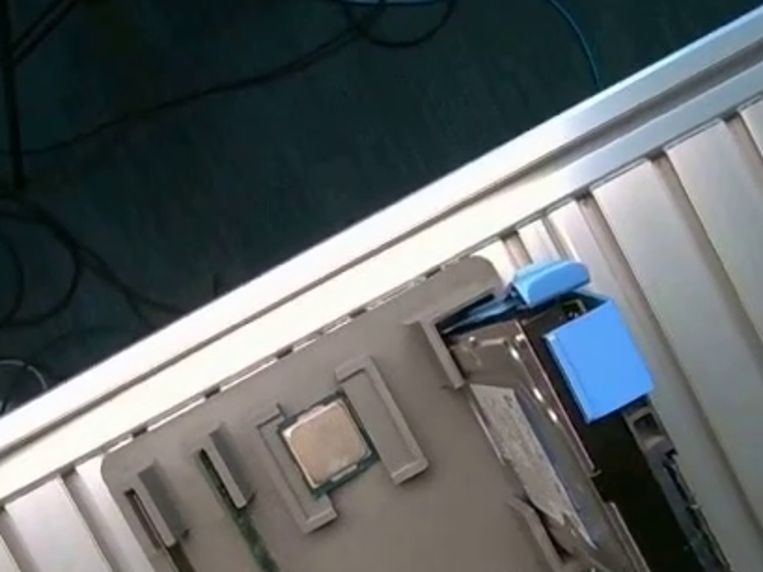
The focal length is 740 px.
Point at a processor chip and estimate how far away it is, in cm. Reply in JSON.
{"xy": [327, 444], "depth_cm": 33.7}
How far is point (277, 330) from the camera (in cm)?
35.3
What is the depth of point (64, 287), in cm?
119.0
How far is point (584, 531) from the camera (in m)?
0.243
